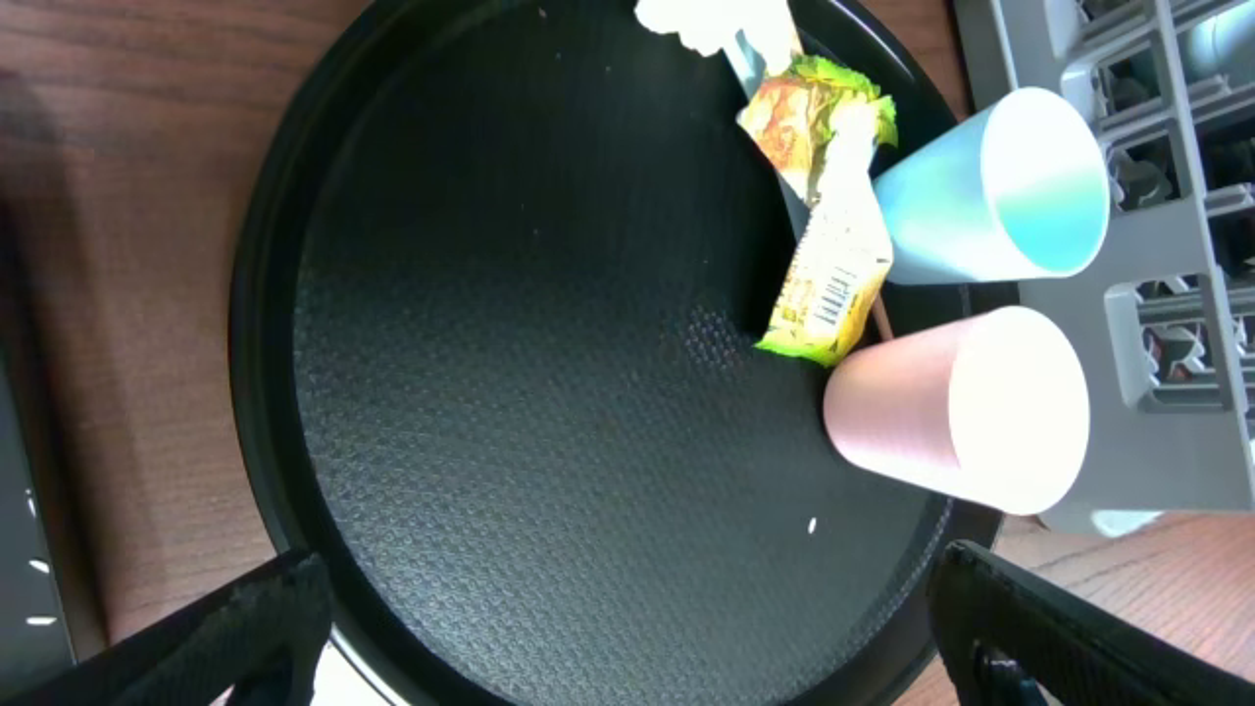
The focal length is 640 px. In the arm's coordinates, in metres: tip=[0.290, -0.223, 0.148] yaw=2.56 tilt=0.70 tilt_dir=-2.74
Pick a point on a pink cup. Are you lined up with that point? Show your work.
Pink cup: pixel (955, 403)
Spot straight below the gripper: (452, 484)
Gap right in the picture ≈ 0.156 m
Gap up in the picture ≈ 0.032 m
Picture right, in the arm's axes = (cos(yaw), sin(yaw)) = (cos(2.56), sin(2.56)) = (-0.836, 0.549)
Picture up, in the arm's axes = (-sin(yaw), cos(yaw)) = (-0.549, -0.836)
Move = gap right * picture right + gap up * picture up = 0.156 * (-0.836, 0.549) + 0.032 * (-0.549, -0.836) = (-0.148, 0.059) m
Target = tip + move = (0.290, -0.223) + (-0.148, 0.059) = (0.142, -0.164) m
Length of the move = sqrt((-0.148)^2 + 0.059^2) = 0.159 m
Lined up (within 0.02 m)? 0.159 >= 0.02, so no
